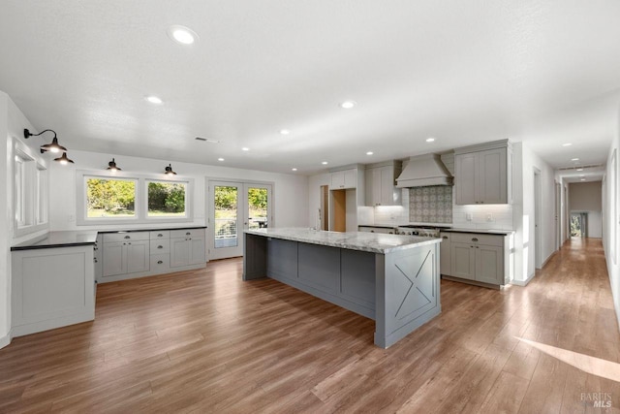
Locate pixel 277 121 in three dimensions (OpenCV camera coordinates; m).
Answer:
(-0.41, -1.08, 3.36)

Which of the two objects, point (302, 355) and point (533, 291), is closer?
point (302, 355)

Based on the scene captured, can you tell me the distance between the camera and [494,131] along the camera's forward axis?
12.3 feet

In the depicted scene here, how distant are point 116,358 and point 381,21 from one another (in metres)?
3.27

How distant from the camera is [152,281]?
479 cm

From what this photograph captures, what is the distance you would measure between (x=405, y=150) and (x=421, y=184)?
77 centimetres

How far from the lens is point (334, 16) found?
1.51m

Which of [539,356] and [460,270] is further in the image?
[460,270]

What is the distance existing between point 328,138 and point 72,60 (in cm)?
297

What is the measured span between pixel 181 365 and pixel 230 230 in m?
4.94

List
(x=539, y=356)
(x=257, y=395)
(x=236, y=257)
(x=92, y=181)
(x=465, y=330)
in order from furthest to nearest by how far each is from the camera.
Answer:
1. (x=236, y=257)
2. (x=92, y=181)
3. (x=465, y=330)
4. (x=539, y=356)
5. (x=257, y=395)

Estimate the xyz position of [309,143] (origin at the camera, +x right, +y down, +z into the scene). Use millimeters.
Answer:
(-8, -1062, 4477)

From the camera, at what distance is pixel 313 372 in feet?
6.86

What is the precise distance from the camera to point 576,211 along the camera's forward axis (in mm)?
11570

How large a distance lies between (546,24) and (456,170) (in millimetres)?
3491

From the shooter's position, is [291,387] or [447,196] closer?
[291,387]

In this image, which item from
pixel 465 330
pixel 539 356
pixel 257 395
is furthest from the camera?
pixel 465 330

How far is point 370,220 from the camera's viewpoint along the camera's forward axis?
6.73 m

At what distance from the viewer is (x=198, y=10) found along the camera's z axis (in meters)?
1.45

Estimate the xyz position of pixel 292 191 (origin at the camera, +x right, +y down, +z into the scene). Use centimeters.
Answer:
(-56, -48, 829)

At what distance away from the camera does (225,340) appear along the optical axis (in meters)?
2.61

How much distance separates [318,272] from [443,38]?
3.01 metres

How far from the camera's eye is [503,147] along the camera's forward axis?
4242 millimetres
